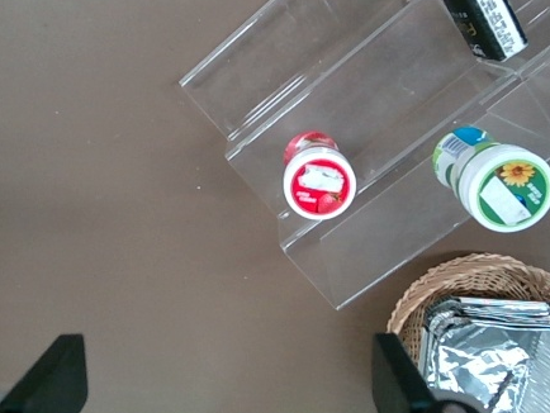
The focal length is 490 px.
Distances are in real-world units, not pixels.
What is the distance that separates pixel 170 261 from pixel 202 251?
0.041 metres

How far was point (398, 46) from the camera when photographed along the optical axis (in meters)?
0.417

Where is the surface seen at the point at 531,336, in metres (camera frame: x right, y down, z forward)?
(0.271, 0.137, 0.532)

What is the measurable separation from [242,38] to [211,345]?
374 millimetres

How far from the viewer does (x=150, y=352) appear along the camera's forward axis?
0.628 meters

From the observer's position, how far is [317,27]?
48.8 centimetres

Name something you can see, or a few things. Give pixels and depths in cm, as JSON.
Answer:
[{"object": "red-lidded bottle", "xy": [318, 181], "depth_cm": 37.0}, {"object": "green gum", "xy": [503, 184], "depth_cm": 30.4}]

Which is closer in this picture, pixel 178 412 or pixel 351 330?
pixel 351 330

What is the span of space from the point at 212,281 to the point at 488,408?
0.343m

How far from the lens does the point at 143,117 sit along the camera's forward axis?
1.708ft

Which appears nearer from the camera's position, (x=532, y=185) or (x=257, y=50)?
(x=532, y=185)

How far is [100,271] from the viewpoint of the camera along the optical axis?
1.927 feet

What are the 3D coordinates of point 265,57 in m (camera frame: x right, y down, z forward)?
(-0.010, -0.155, 0.499)

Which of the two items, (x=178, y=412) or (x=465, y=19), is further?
(x=178, y=412)

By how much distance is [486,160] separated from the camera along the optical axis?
0.304m

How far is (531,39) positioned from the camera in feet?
1.276

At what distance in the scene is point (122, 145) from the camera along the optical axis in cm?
53.2

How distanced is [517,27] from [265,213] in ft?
1.029
